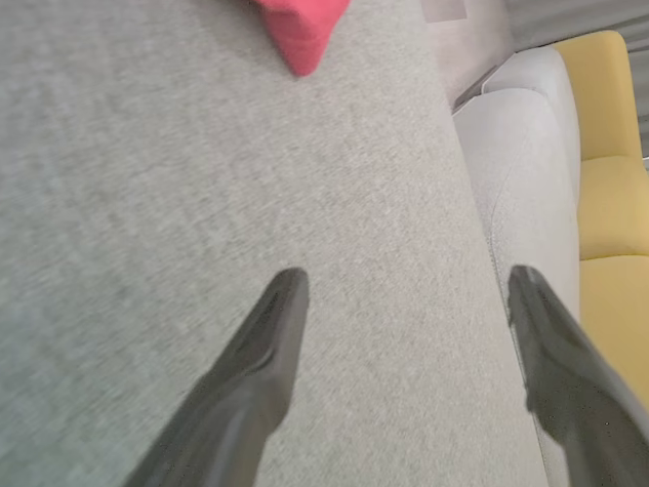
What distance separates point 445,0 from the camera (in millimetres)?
1831

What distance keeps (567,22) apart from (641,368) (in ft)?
9.35

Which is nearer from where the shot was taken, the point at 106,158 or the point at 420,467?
the point at 106,158

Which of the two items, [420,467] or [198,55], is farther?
[420,467]

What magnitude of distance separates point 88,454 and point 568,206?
1294mm

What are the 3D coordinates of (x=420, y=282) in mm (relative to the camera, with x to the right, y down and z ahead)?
(48, 19, 244)

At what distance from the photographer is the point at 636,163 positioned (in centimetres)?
233.6

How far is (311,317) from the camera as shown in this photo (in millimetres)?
170

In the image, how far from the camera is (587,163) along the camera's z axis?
2465 mm

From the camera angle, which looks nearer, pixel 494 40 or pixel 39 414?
pixel 39 414

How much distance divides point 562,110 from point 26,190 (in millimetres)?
1841

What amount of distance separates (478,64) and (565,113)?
595mm

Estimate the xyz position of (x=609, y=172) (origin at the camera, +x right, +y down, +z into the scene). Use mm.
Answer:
(1378, -345, 2247)

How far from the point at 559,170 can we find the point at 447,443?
1.08m

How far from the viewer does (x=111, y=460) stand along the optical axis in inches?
4.50

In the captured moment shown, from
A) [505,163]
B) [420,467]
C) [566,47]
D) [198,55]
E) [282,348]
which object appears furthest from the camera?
[566,47]

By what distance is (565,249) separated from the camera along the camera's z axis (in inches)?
38.92

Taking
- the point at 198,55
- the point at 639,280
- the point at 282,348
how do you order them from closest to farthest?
the point at 282,348, the point at 198,55, the point at 639,280

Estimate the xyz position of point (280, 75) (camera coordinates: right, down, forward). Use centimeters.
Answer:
(-1.4, -5.7, 17.5)

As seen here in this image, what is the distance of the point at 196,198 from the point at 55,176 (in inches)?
1.37

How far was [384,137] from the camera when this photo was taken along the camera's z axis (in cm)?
23.8

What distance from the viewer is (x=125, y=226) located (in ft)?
0.40

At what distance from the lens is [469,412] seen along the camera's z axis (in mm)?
273
